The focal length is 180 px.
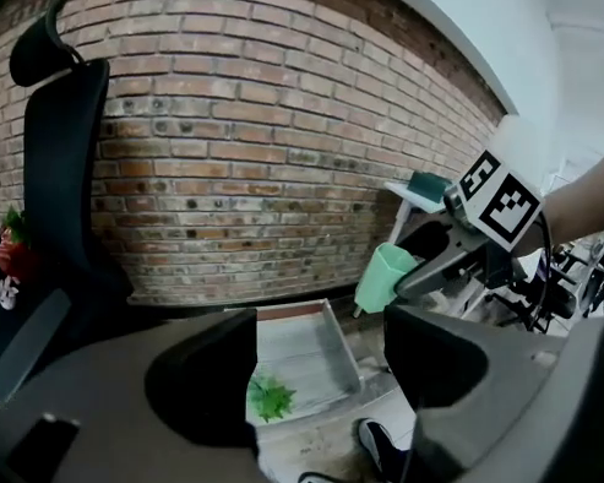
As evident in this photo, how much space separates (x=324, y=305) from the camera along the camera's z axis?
62.2 cm

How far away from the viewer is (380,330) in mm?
984

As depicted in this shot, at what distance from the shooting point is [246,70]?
385 millimetres

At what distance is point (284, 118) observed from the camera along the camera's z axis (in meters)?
0.496

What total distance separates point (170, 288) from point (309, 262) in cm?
64.2

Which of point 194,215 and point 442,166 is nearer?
point 194,215

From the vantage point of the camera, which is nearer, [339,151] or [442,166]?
[339,151]

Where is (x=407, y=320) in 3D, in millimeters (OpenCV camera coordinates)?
(44, 35, 71)

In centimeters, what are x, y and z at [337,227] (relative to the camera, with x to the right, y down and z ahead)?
(15.8, -6.2, 81.7)

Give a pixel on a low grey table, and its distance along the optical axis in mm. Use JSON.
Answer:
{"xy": [308, 347], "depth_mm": 538}

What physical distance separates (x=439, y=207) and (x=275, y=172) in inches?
23.25

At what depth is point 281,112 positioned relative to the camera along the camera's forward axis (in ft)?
1.578

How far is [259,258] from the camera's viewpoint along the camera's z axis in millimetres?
791

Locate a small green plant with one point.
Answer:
(266, 397)

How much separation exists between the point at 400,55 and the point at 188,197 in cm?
91.2

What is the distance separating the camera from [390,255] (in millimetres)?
267

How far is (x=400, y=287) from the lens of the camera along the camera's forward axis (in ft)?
0.665

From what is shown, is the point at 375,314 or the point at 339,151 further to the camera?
the point at 375,314

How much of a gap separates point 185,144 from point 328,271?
0.843m
